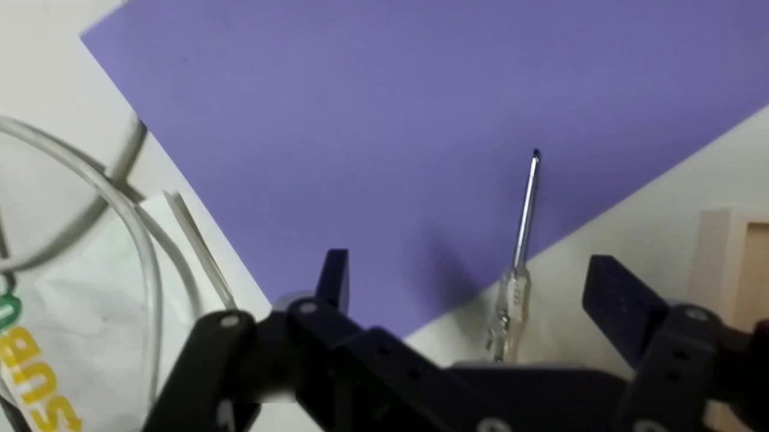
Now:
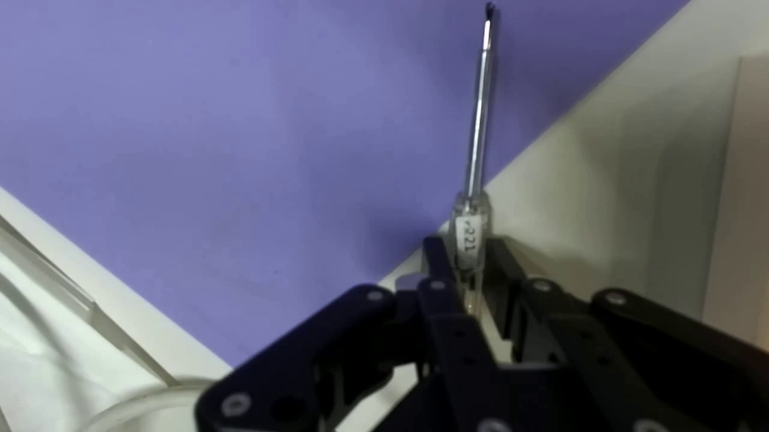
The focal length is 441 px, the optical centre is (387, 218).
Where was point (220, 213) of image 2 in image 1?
[339, 250]
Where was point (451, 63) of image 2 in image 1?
[511, 182]
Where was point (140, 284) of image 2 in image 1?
[269, 290]
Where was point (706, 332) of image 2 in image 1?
on the gripper
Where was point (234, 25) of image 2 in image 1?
[381, 137]
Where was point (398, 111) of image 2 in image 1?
[471, 205]
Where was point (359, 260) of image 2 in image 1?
[425, 302]
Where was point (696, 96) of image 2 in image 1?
[673, 230]
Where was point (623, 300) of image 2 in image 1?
on the gripper
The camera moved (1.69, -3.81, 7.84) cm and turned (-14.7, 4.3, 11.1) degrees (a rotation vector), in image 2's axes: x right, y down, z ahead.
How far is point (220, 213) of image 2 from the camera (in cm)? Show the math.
Same point in image 1: (339, 250)
Lens distortion: small
With the camera's turn undone = (339, 250) rotated by (14.7, -4.3, -11.1) degrees = (301, 149)
Shift in x = 301 - 220 = 81 px
Pixels from centre = 301 - 387 = -86 px
Depth = (focal length × move right - pixels from centre × move ahead) / shift = (441 × 1.69 - (-86) × 7.84) / 81 = (745.29 - (-674.24)) / 81 = 1419.53 / 81 = 17.5 cm
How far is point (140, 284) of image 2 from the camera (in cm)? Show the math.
Same point in image 1: (269, 290)
Lens distortion: small
With the camera's turn undone = (269, 290) rotated by (14.7, -4.3, -11.1) degrees = (240, 202)
Shift in x = 240 - 140 = 100 px
Pixels from centre = 240 - 387 = -147 px
Depth = (focal length × move right - pixels from centre × move ahead) / shift = (441 × 1.69 - (-147) × 7.84) / 100 = (745.29 - (-1152.48)) / 100 = 1897.77 / 100 = 19.0 cm
